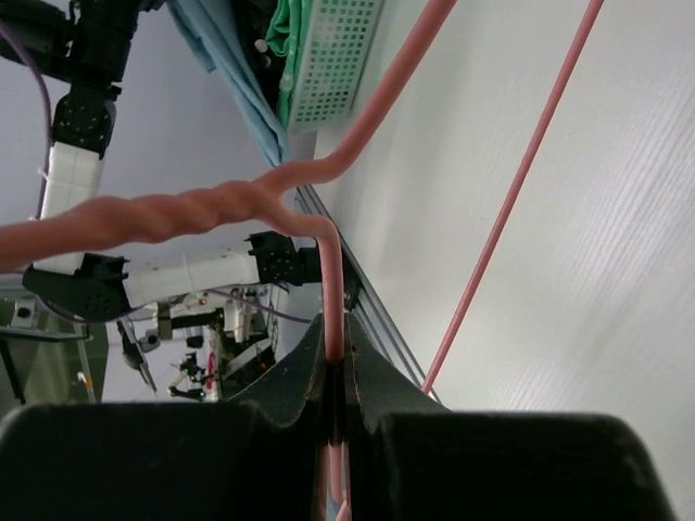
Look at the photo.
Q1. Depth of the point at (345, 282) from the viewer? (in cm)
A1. Maybe 69.6 cm.

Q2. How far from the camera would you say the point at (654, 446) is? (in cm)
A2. Somewhere near 25.5 cm.

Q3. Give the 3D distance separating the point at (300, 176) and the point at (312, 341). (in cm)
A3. Straight line: 4.5 cm.

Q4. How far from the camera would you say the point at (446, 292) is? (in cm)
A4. It's 45.1 cm away.

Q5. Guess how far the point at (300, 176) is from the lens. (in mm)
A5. Approximately 103 mm.

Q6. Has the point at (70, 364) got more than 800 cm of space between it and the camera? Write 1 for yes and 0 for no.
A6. 0

